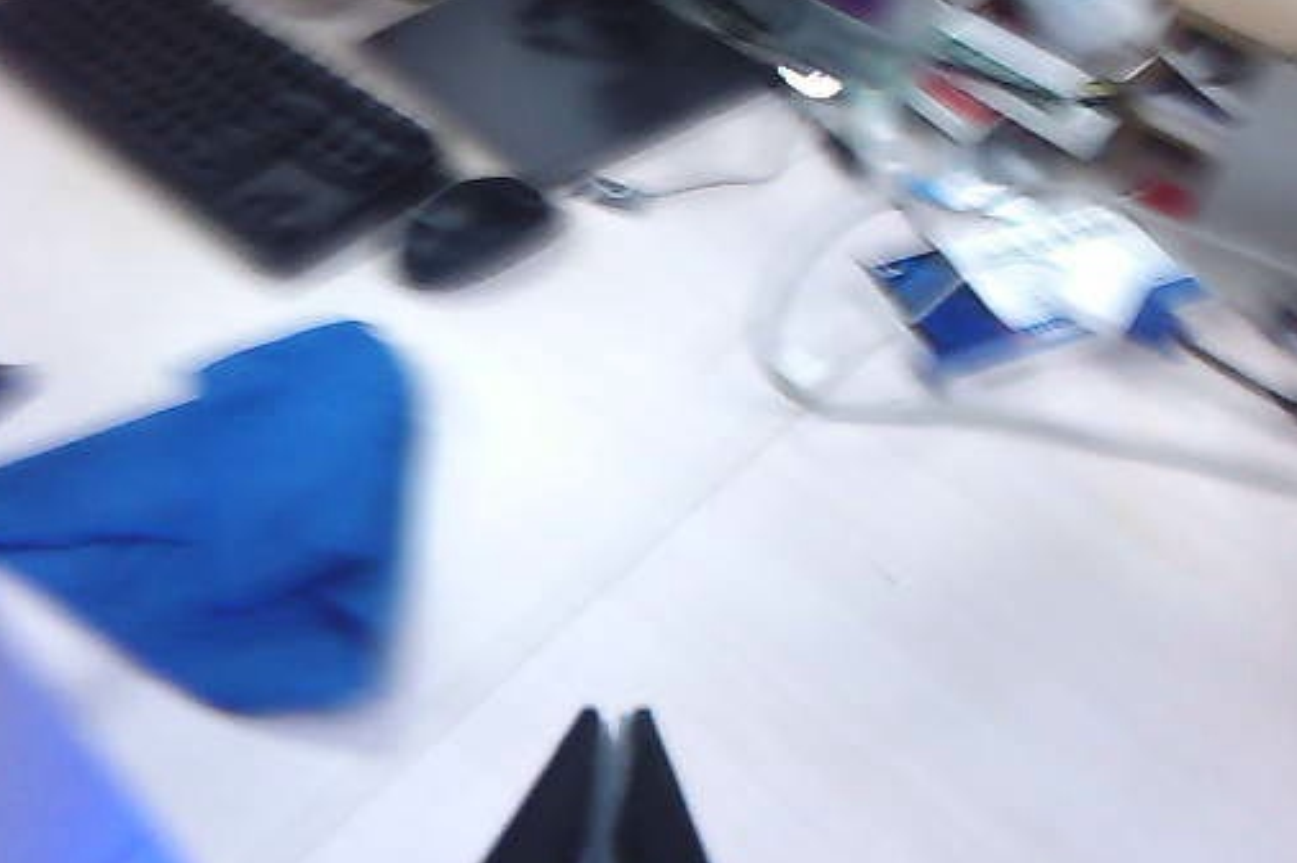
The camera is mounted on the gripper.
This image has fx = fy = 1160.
[request] How far should the jaws open to grab the black mouse @ (476, 227) (centimeters)? Digits only.
[reply] 5.9
[request] Estimate the physical length of the black mouse @ (476, 227) from the picture. Measure in centimeters. Digits only.
[reply] 9.6
[request] Estimate the distance between the camera and the keyboard @ (286, 155). Measure in centimeters. Digits only.
[reply] 72.6
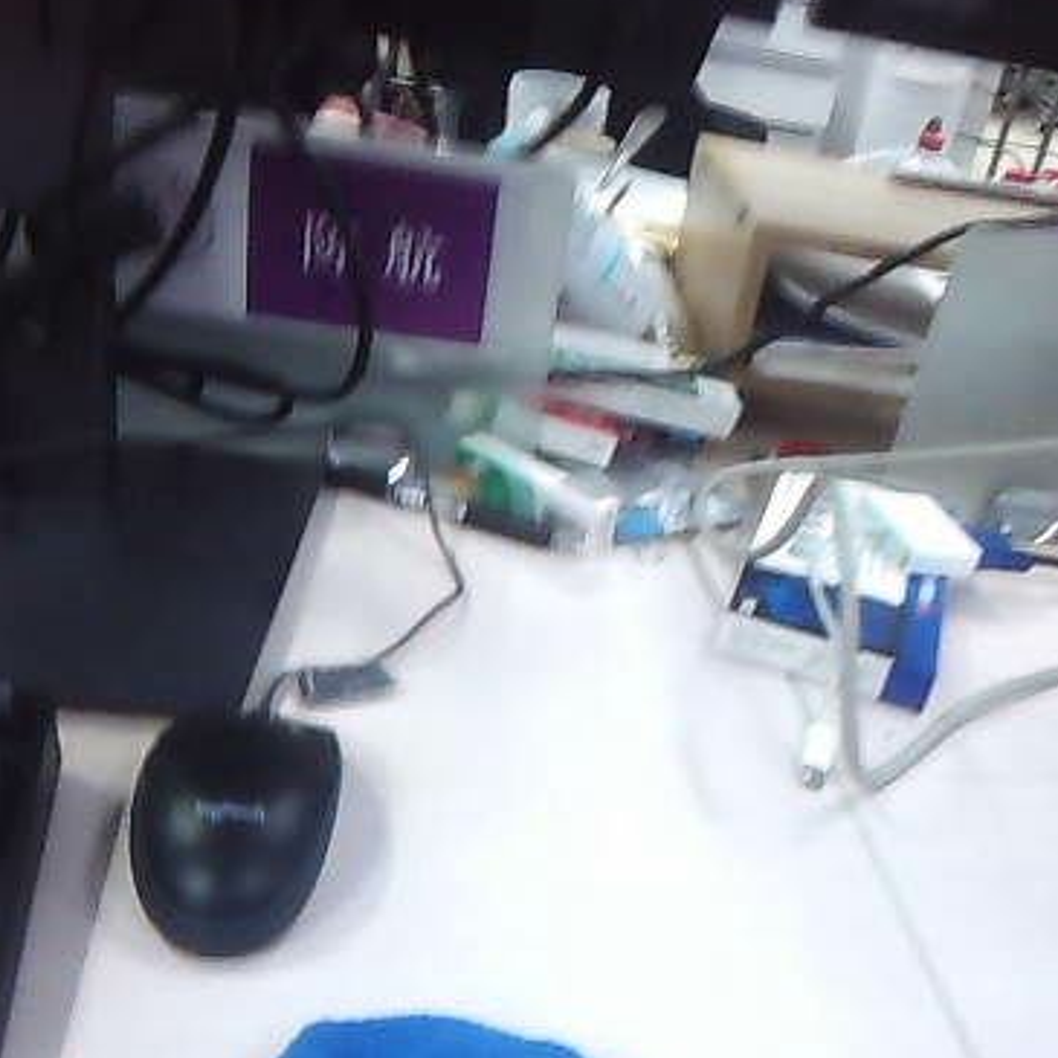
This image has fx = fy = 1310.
[request] Estimate the distance between the camera and the black mouse @ (236, 789). Measure in centimeters. Digits only.
[reply] 40.6
